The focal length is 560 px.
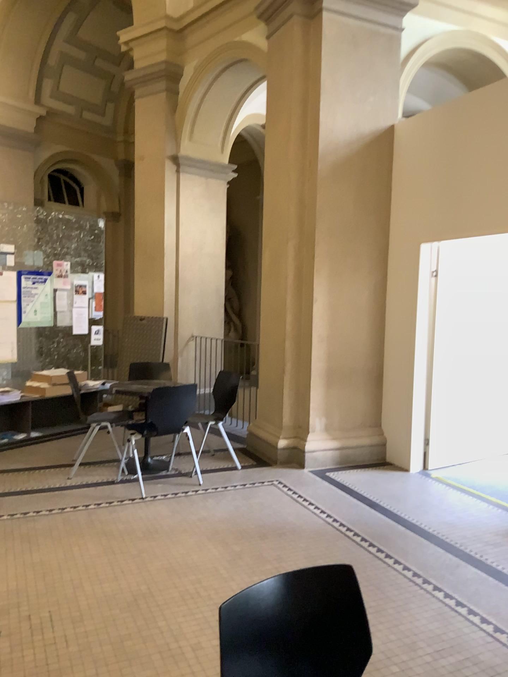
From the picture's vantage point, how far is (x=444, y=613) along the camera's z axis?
267 cm

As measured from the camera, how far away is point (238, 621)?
127 cm

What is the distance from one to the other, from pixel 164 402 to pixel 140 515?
2.79ft

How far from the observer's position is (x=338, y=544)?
3412 mm

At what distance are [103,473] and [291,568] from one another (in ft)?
6.65

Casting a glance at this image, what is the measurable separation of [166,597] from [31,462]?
8.05ft

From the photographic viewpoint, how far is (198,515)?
3791 mm

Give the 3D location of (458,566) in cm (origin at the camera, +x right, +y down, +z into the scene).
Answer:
(114, 129, 316)

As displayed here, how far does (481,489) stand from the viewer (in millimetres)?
4285

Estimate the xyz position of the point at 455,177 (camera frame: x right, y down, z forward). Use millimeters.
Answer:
(1582, -1261, 4445)

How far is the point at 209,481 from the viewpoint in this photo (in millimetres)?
4496

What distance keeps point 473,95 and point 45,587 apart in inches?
172

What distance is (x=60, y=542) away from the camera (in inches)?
131

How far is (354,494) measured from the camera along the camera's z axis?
428cm

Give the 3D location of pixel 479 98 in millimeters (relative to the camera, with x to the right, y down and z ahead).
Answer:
(1682, -1794, 4223)

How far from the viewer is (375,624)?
257 centimetres
